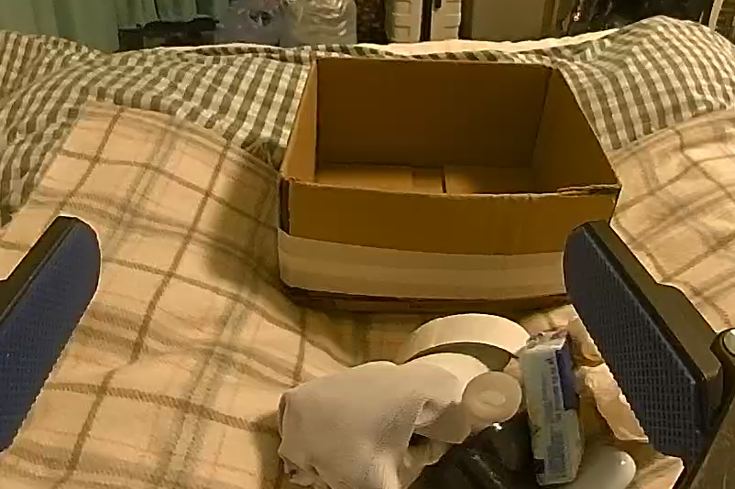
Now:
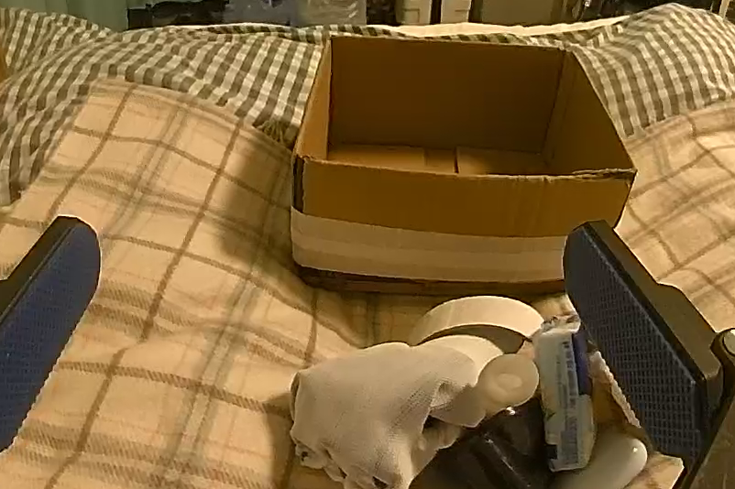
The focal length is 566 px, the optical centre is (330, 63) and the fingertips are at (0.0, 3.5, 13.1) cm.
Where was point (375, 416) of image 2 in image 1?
[360, 434]
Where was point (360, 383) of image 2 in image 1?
[346, 401]
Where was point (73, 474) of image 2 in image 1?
out of view
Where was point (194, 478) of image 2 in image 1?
out of view
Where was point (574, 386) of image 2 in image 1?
[559, 402]
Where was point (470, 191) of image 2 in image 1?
[455, 210]
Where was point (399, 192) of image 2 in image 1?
[385, 212]
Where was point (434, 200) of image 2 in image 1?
[420, 219]
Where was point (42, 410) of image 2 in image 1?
[34, 429]
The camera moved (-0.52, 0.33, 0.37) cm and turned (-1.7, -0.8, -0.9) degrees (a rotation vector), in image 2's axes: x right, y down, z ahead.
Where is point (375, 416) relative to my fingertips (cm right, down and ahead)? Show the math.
Same point in image 1: (360, 434)
Lens distortion: too large to triangulate
Estimated depth ≈ 19.7 cm
Right of the camera ≈ 1.8 cm
Down from the camera ≈ 14.4 cm
From the fingertips = (right, down, depth) − fingertips = (1.8, 14.4, 19.7) − (0.0, 3.5, 13.1) = (1.8, 10.9, 6.6) cm
Between the fingers? no
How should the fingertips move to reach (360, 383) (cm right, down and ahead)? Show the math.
Same point in image 1: (346, 401)
Lens distortion: too large to triangulate
Estimated depth ≈ 21.2 cm
Right of the camera ≈ 1.3 cm
Down from the camera ≈ 13.6 cm
From the fingertips = (right, down, depth) − fingertips = (1.3, 13.6, 21.2) − (0.0, 3.5, 13.1) = (1.3, 10.1, 8.1) cm
Between the fingers? no
